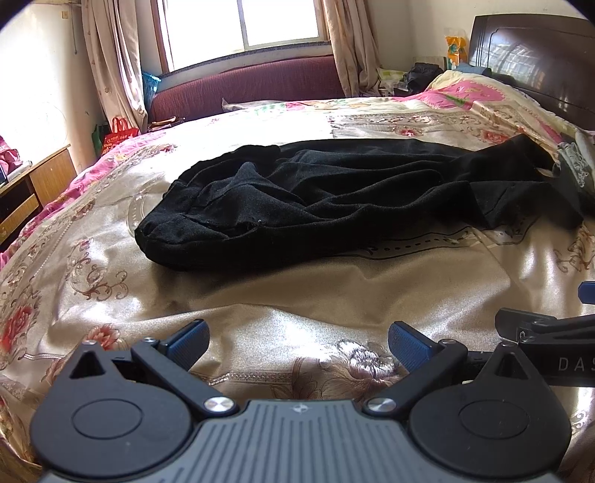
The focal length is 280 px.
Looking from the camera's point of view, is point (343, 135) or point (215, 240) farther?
point (343, 135)

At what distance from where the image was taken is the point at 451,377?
7.1 cm

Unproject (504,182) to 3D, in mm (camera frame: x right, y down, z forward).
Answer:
(261, -98, 272)

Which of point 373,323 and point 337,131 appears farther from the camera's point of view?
point 337,131

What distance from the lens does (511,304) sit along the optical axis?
0.566 feet

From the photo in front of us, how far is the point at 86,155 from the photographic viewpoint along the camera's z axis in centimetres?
172.8

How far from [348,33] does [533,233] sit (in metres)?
2.232

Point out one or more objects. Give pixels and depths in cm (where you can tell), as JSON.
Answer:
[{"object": "sofa", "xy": [252, 86], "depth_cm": 183.2}, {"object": "pants", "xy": [334, 193]}, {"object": "window", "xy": [279, 22]}, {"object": "bed", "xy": [334, 297], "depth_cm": 20.7}]

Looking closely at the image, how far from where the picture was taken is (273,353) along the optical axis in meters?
0.160

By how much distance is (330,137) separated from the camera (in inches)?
22.91

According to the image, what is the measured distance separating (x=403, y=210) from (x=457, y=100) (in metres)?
0.921

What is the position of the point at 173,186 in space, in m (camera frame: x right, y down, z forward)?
(-0.161, -0.093, 0.319)

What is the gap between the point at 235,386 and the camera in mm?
147

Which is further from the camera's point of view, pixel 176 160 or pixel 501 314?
pixel 176 160

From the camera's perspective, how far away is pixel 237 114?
105.7 centimetres

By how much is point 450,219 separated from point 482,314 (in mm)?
128

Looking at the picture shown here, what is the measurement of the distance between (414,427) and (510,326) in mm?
139

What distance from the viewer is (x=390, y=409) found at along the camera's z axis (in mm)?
56
